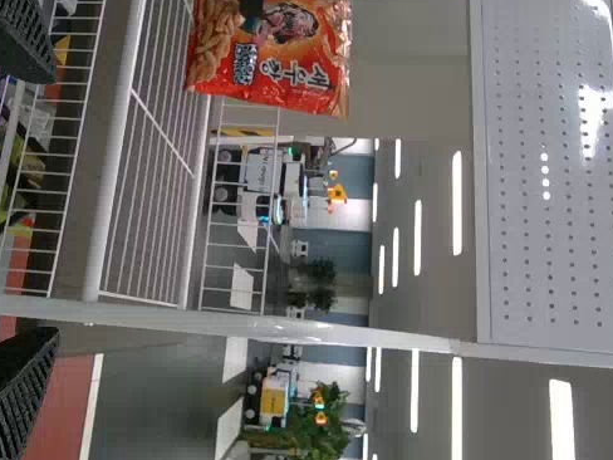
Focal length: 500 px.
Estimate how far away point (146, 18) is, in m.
0.440
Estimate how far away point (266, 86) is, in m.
0.599
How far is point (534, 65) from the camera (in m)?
0.625
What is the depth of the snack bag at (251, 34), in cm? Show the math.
Physical size ~ 19.1 cm
Endpoints: (195, 24), (347, 53)
Apparent size = sqrt((347 - 195)**2 + (53 - 24)**2) = 155 px
Depth = focal length * physical size / apparent size = 500 * 19.1 / 155 = 61.6 cm
